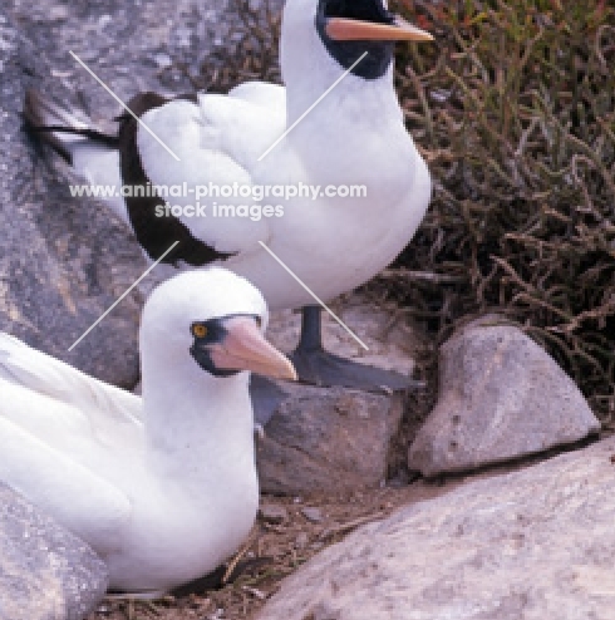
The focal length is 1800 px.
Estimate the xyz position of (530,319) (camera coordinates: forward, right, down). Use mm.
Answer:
(5373, 658, 26)

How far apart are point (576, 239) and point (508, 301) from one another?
376 millimetres

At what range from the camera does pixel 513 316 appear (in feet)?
17.8

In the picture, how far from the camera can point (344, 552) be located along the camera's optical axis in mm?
4441

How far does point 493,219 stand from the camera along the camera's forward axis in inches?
219

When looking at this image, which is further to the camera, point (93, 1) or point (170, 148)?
point (93, 1)

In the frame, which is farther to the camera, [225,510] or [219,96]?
[219,96]

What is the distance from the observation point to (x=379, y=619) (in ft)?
12.7

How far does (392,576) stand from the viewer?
4074mm

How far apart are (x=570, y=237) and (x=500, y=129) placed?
0.51 metres

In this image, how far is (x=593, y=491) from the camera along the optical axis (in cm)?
417

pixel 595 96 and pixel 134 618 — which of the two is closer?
pixel 134 618

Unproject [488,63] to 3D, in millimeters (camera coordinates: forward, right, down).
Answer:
(5985, 604, -821)

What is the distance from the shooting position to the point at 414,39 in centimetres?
483

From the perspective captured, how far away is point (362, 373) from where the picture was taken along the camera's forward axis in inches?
209

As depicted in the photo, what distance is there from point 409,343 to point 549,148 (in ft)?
2.52

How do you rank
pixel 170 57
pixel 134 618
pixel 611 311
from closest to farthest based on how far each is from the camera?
pixel 134 618 → pixel 611 311 → pixel 170 57

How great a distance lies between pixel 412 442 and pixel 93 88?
1.83m

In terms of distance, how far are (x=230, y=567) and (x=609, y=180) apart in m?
1.60

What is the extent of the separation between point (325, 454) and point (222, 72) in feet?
5.80

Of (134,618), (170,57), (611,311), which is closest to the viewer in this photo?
(134,618)

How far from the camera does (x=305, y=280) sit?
5.08 metres

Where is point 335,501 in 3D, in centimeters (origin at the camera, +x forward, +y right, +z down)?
(510, 8, 54)
